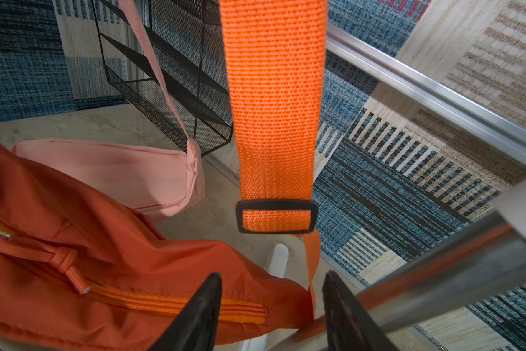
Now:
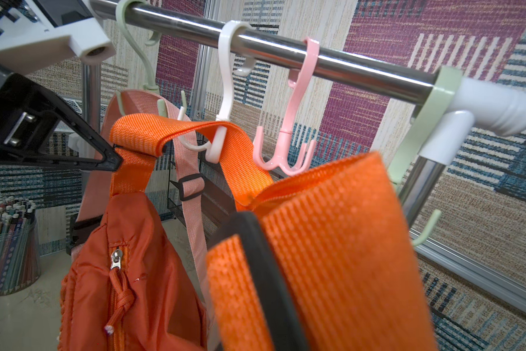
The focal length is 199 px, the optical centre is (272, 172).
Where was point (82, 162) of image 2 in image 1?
moved
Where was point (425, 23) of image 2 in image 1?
out of view
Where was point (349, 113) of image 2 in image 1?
out of view
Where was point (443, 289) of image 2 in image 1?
[482, 193]
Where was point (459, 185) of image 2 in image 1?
out of view
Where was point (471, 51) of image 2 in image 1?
out of view
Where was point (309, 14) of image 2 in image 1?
out of view
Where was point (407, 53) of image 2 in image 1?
out of view
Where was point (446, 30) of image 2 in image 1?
out of view
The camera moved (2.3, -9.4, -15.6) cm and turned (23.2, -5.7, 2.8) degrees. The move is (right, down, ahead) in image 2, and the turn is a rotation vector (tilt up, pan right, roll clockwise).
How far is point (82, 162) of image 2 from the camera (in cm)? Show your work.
In image 1: it moved, so can't triangulate
Depth by eye: about 19.5 cm
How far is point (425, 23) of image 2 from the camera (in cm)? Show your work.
In image 1: out of view, so can't triangulate
Depth by eye: about 37.0 cm
